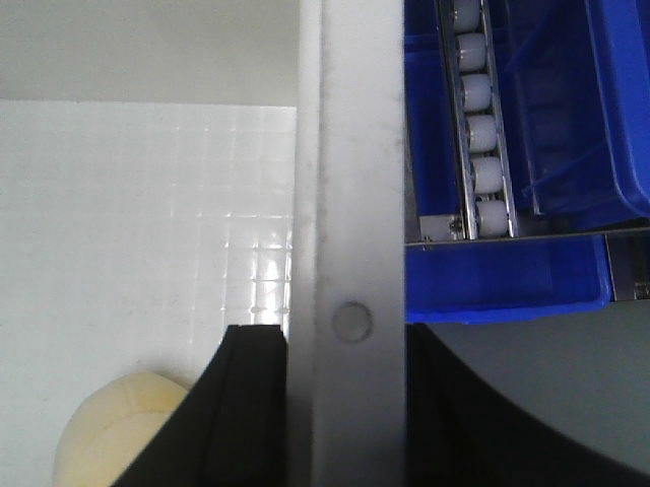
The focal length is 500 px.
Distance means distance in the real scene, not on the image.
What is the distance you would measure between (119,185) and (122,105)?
0.054 metres

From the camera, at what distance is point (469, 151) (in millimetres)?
425

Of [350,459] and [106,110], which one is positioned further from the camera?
[106,110]

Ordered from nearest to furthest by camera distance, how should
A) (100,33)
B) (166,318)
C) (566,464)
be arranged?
(566,464), (100,33), (166,318)

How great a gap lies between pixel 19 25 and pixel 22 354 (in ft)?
0.631

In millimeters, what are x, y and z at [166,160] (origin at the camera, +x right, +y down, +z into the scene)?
(-101, -42, 324)

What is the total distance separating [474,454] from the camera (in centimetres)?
6.8

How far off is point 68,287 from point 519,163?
0.347 meters

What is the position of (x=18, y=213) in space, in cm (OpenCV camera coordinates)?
(-19.5, -0.8, 32.6)

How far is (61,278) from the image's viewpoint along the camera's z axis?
1.043ft

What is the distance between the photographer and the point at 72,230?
321 mm

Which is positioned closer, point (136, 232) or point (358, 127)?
point (358, 127)

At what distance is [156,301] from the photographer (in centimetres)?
31.3

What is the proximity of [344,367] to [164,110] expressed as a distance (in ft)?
0.963

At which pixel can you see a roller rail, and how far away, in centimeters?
(477,121), 42.9 centimeters

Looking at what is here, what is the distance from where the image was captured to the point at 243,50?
10.66 inches

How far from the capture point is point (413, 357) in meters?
0.097

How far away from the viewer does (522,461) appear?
0.065 meters
